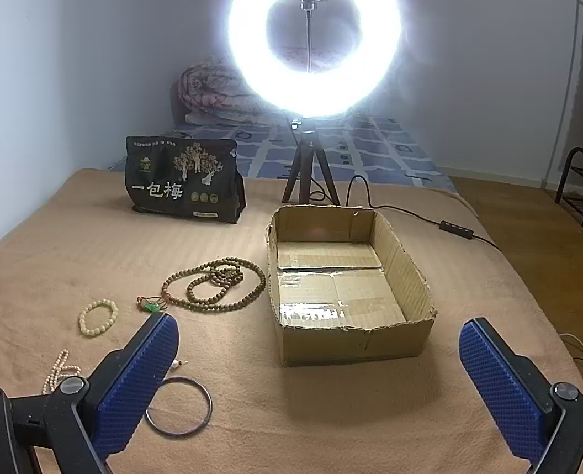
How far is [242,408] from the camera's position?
299 millimetres

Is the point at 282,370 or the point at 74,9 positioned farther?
the point at 74,9

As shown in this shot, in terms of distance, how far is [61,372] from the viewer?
303mm

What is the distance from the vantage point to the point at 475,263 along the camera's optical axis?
0.515 m

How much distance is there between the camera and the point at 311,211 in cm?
53.3

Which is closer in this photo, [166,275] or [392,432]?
[392,432]

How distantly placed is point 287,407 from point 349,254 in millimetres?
276

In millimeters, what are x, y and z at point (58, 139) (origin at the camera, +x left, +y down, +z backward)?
(577, -225, -663)

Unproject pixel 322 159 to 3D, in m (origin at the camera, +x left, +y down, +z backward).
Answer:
(-0.056, -0.139, -0.602)

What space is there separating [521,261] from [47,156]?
1589 millimetres

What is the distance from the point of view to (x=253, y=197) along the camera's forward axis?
704 mm

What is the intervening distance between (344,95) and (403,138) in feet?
2.930

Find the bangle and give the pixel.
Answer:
(179,406)

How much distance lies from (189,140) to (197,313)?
1.024 ft

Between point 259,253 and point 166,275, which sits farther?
point 259,253

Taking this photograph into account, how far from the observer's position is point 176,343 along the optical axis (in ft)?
0.360

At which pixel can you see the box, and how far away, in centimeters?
(349, 282), 46.7 centimeters

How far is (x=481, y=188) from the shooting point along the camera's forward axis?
1755mm

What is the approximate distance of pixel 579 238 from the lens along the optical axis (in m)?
1.255
